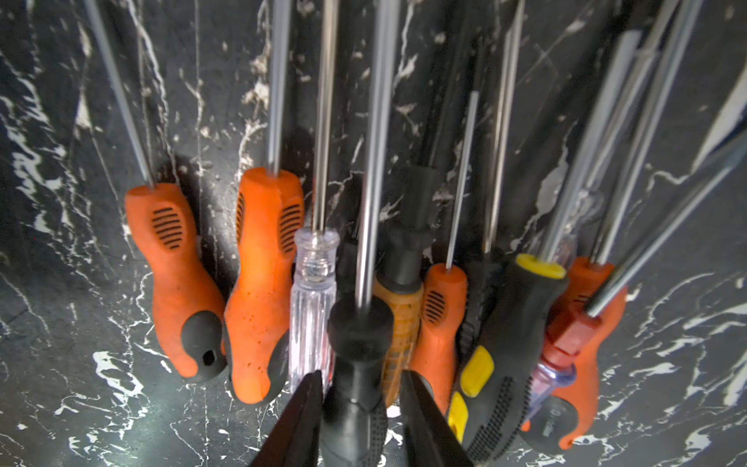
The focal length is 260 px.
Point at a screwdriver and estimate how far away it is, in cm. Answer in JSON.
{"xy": [270, 193], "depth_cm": 7.9}
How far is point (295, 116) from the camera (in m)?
0.085
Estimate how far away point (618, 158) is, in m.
0.087
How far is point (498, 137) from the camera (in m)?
0.080
